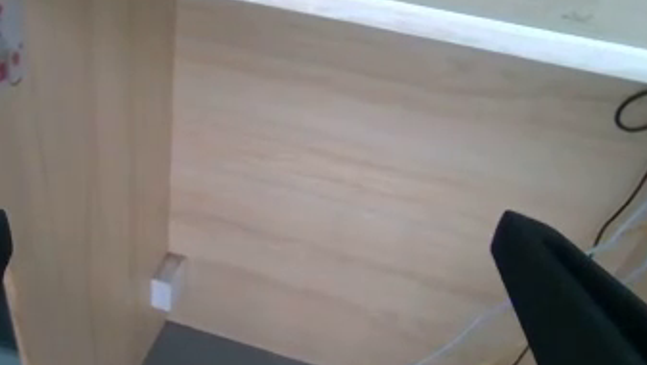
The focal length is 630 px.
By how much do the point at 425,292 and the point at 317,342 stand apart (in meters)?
0.256

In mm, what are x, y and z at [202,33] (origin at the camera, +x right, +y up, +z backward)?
(-174, 212, -919)

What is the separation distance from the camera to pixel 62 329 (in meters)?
0.776

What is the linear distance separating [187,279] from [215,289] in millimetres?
60

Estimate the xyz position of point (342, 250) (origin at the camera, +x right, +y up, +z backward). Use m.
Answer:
(0.032, -0.119, -1.112)

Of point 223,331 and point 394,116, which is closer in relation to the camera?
point 394,116

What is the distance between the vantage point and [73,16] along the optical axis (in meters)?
0.617

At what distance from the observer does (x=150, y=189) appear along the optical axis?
3.196 feet

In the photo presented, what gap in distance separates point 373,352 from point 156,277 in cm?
44.6

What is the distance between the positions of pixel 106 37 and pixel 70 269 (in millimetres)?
285

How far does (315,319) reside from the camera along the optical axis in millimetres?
1222

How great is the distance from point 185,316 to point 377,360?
1.311 feet

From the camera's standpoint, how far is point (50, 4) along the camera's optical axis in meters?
0.565

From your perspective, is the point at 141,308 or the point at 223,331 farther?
the point at 223,331

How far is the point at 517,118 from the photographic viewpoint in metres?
0.931

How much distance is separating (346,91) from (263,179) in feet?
0.677

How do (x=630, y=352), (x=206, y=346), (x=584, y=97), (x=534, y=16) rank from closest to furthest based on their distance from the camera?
(x=630, y=352) → (x=534, y=16) → (x=584, y=97) → (x=206, y=346)

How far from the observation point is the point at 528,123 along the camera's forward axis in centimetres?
93.3

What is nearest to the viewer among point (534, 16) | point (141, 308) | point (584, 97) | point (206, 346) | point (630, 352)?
point (630, 352)

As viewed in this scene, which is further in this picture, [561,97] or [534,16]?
[561,97]

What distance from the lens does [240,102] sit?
0.974 metres

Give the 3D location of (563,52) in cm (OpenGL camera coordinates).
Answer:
(12.9, 7.0, -38.6)

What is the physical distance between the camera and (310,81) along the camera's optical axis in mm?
940
